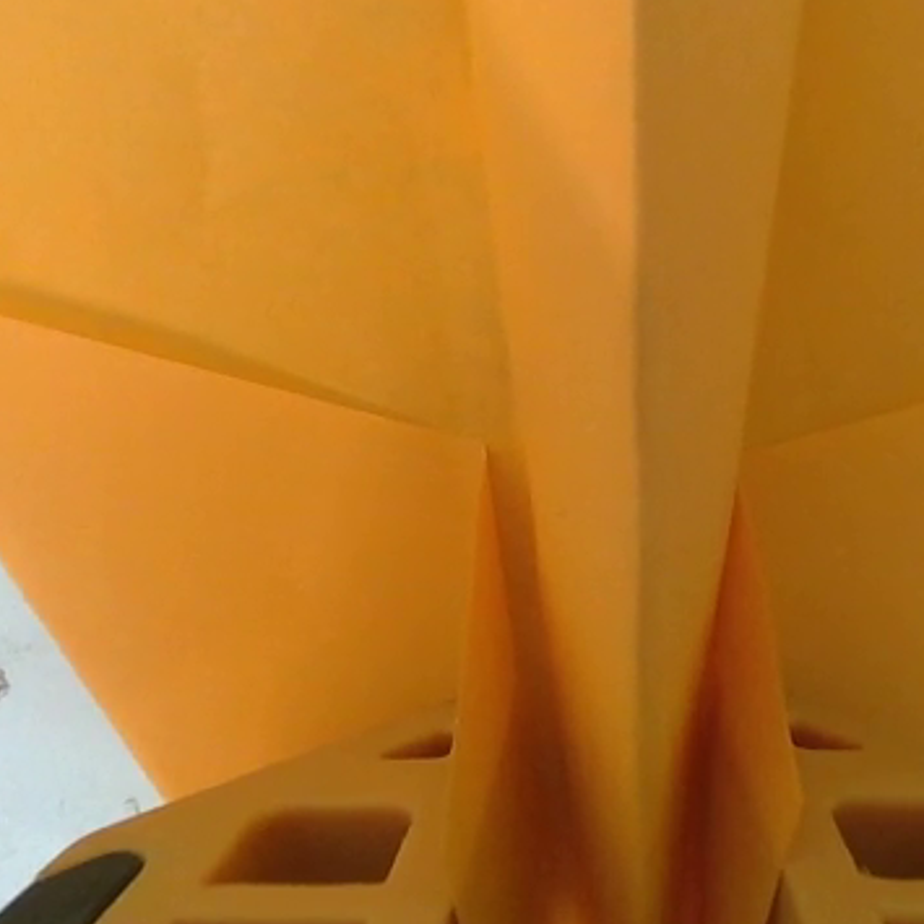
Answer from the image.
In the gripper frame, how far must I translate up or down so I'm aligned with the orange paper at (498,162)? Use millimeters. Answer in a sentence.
For the arm to point straight at the orange paper, its up/down shift in the gripper's own frame is 50 millimetres up.

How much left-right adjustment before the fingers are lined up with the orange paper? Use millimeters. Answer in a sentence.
The arm's lateral step to align the jaws with the orange paper is 10 millimetres left.

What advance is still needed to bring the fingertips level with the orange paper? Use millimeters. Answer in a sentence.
The along-axis distance from the fingertips to the orange paper works out to 15 millimetres.

